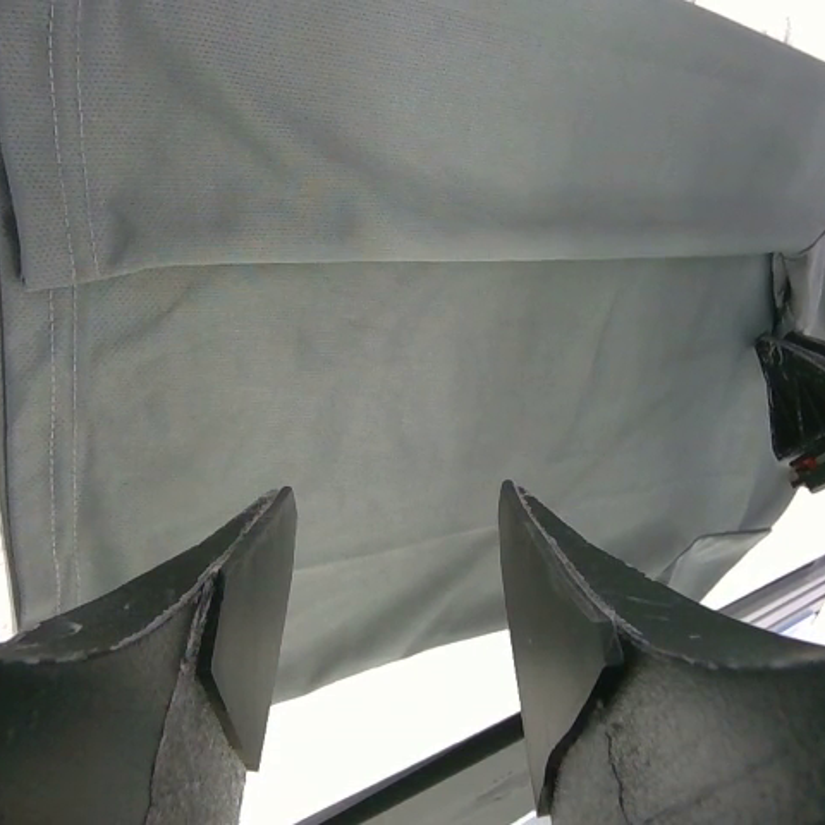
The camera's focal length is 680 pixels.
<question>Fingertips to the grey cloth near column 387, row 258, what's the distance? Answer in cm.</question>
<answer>12.2 centimeters</answer>
